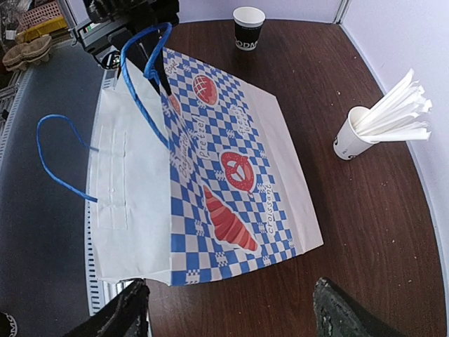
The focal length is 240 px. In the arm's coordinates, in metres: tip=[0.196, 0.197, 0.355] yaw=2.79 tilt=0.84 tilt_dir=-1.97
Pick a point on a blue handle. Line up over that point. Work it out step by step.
Blue handle: at (150, 73)
Going straight down, the gripper lands at: (221, 274)
Offset right in the image ≈ -0.065 m
Offset up in the image ≈ 0.162 m
Image right, in the arm's axes = (cos(yaw), sin(yaw)) = (cos(2.79), sin(2.79)) = (-0.939, 0.344)
Image up, in the arm's axes = (-sin(yaw), cos(yaw)) = (-0.344, -0.939)
Move = offset right × image right + offset up × image up = -0.065 × (-0.939, 0.344) + 0.162 × (-0.344, -0.939) = (0.005, -0.174) m
Target = tip + move = (0.196, 0.197) + (0.005, -0.174) = (0.201, 0.023) m
Length of the move = √(0.005² + (-0.174)²) = 0.174 m
Already lined up (within 0.02 m)? 0.174 ≥ 0.02, so no
